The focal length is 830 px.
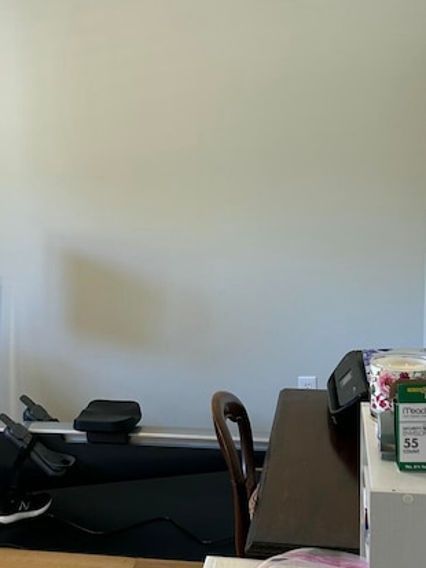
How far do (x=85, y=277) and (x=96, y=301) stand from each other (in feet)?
0.40

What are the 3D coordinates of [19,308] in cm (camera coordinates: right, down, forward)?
(-89, 11, 378)

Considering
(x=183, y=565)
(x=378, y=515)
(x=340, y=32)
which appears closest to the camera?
(x=378, y=515)

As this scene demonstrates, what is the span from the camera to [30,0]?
3580 mm

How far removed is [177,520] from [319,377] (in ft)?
3.08

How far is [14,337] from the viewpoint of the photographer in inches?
150

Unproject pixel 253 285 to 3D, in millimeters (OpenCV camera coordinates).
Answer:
(173, 7, 3647)

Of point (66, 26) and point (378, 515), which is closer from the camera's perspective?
point (378, 515)

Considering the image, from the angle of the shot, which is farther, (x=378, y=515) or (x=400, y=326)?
(x=400, y=326)

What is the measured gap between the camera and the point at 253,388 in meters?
3.70

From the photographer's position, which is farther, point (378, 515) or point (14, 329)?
point (14, 329)

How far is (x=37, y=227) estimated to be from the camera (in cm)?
372

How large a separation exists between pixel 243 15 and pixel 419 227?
1.14m

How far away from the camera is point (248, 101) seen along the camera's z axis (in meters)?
3.54

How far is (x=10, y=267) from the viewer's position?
3757 millimetres

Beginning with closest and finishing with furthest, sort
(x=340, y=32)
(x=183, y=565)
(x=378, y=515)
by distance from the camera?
(x=378, y=515) → (x=183, y=565) → (x=340, y=32)

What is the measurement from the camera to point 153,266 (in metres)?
3.69

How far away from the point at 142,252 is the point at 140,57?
0.84 metres

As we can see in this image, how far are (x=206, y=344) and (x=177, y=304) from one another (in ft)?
0.72

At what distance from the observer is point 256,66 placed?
352 centimetres

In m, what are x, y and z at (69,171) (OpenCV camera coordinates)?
(-0.64, -0.50, 3.67)

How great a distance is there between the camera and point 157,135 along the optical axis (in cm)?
361

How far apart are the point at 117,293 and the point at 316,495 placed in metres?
2.22
